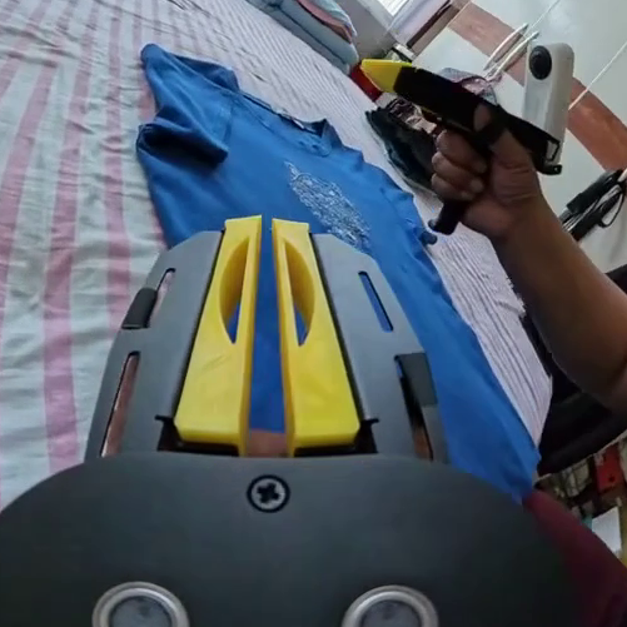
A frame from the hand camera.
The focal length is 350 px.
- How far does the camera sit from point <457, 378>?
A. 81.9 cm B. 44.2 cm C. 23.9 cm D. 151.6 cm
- A
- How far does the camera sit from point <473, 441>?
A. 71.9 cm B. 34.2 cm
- A
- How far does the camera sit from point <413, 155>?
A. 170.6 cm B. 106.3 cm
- A
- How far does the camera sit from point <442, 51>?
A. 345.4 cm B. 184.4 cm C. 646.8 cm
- A
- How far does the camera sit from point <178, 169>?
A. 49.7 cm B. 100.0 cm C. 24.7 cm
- A
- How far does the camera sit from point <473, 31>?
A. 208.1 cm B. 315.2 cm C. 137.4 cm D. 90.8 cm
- B
